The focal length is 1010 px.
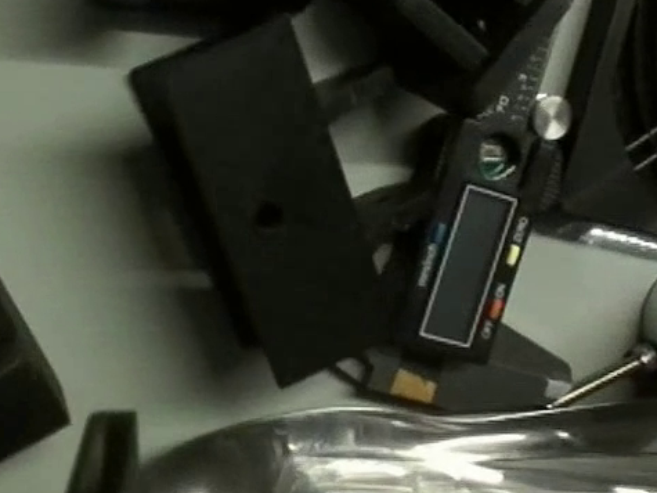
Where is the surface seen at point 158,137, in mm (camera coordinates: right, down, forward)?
(-38, -24, 223)

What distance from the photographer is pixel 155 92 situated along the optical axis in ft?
0.695

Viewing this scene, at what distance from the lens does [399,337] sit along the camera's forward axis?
258mm

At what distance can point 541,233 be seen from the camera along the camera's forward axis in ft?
0.925

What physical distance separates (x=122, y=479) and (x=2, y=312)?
89mm

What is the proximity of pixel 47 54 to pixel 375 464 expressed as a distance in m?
0.129

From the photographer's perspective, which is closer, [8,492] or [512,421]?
[8,492]

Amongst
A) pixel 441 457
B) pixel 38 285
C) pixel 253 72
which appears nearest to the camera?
pixel 253 72

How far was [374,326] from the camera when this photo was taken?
238 mm

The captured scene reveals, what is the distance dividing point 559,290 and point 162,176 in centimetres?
11.6

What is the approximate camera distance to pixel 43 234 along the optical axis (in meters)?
0.239

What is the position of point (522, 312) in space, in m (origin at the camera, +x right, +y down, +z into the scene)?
(0.053, 0.018, 0.285)

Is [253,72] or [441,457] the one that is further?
[441,457]

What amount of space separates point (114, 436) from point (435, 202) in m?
0.133

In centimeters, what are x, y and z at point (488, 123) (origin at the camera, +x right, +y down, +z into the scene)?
(3.9, -3.0, 25.7)

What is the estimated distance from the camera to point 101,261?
0.245 metres

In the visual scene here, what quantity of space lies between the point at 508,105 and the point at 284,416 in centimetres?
9.6

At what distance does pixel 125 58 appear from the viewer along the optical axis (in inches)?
9.32

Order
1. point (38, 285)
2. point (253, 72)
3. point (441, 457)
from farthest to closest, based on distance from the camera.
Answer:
point (441, 457)
point (38, 285)
point (253, 72)

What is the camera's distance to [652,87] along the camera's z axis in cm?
27.5

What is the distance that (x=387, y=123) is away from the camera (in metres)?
0.259

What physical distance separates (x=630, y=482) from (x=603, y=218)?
0.230 ft
